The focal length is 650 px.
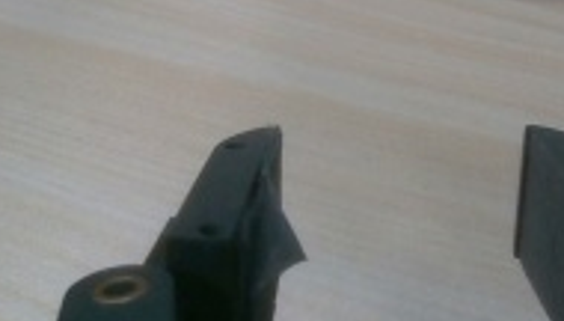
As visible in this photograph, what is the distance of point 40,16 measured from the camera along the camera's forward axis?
21.8 centimetres

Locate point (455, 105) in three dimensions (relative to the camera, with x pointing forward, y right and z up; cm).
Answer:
(16.4, 4.5, 1.4)

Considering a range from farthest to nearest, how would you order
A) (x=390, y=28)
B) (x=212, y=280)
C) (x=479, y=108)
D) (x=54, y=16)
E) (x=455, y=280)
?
(x=54, y=16) > (x=390, y=28) > (x=479, y=108) > (x=455, y=280) > (x=212, y=280)

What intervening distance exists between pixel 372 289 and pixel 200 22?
10.6cm

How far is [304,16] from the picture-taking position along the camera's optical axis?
19.6 cm

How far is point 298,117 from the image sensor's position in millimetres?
171

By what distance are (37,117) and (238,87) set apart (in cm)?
5.7

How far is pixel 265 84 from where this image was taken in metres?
0.18

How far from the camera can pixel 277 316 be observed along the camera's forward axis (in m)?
0.14

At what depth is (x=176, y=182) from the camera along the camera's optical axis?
16.4 cm

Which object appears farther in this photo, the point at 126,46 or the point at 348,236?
the point at 126,46

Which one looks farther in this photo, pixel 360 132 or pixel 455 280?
pixel 360 132

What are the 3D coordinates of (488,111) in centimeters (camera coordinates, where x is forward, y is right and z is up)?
(16.0, 5.3, 1.2)

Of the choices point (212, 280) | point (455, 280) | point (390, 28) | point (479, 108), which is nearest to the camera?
point (212, 280)

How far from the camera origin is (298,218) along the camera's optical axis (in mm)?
151

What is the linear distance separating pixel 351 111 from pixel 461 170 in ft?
0.11

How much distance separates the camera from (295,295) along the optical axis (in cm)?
13.9

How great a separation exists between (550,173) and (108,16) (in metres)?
0.16

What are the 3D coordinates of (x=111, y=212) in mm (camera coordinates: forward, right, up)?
(162, -41, -12)

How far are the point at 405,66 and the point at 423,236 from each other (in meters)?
0.05

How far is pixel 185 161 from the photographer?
16.8 centimetres

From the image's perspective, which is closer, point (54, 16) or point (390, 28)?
point (390, 28)

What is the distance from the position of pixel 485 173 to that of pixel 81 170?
0.10 metres
